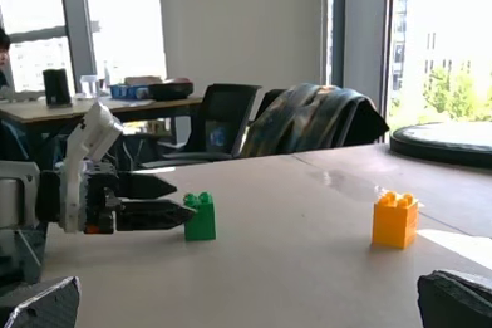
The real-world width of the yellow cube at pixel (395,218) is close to 3.6 cm.
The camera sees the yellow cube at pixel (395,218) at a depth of 41.7 cm.
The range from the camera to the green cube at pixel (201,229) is 47.3 cm.
